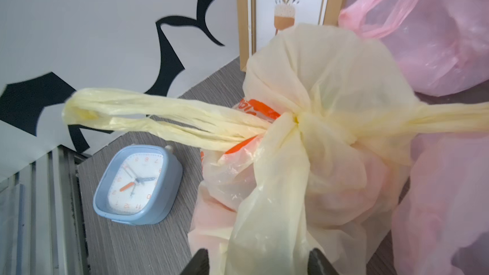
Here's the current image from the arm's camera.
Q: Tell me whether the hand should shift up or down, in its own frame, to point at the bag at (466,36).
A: up
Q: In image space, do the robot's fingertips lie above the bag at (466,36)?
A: no
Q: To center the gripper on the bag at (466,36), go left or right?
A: right
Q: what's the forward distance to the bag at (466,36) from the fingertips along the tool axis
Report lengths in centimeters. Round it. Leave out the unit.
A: 12
